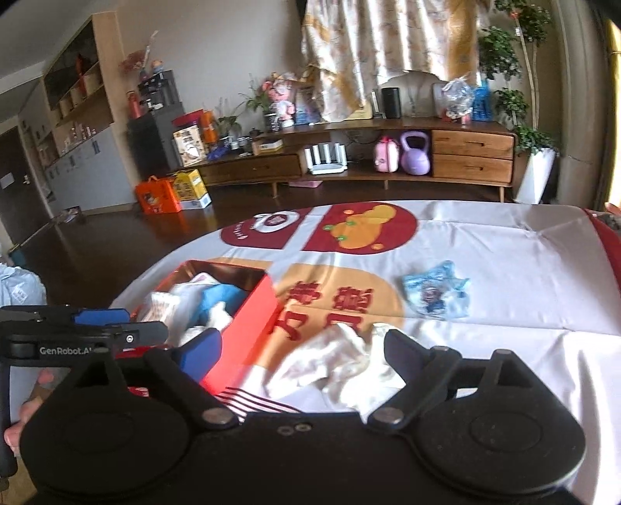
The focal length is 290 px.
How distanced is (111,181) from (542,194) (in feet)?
12.789

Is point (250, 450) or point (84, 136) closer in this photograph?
point (250, 450)

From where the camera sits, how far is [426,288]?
398mm

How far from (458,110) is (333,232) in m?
1.390

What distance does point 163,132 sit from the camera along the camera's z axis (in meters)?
2.019

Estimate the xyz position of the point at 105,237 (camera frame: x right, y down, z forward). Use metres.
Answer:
(-1.913, -0.269, 2.305)

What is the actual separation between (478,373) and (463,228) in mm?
522

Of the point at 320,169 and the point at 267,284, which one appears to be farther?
the point at 320,169

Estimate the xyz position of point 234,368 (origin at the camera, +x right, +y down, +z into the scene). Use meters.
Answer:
(-0.088, 0.129, 0.341)

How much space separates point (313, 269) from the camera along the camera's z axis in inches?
19.64

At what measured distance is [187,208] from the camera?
2.240 metres

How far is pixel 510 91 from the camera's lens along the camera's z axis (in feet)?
3.740

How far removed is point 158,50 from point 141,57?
16.7 cm

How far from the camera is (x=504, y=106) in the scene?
1.226 meters

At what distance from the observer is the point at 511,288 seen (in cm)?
36.4

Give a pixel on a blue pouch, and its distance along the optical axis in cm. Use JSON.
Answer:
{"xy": [435, 291], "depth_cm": 38.7}

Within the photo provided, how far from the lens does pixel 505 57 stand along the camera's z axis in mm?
973

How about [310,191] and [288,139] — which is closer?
[288,139]
